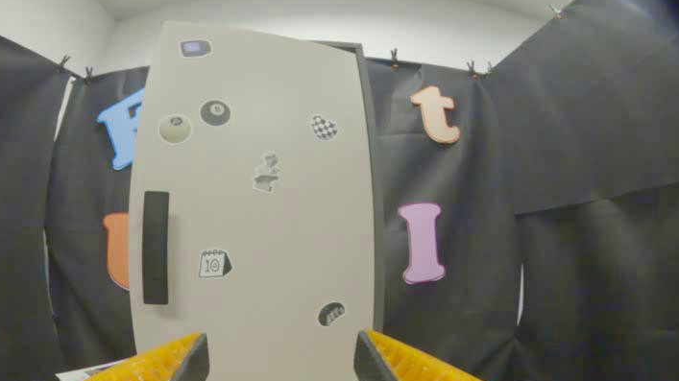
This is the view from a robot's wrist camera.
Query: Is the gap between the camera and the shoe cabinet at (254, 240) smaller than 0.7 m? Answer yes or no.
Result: yes
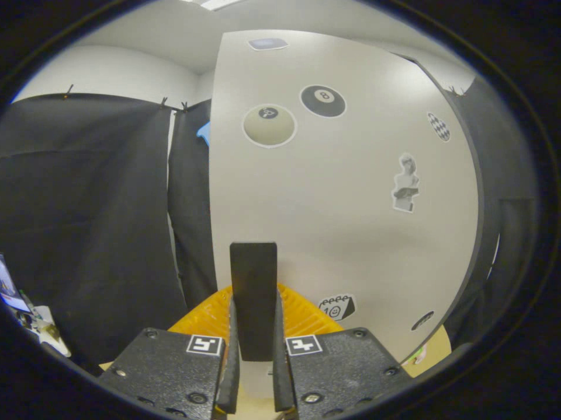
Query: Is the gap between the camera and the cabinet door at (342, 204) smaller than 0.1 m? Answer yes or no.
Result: no
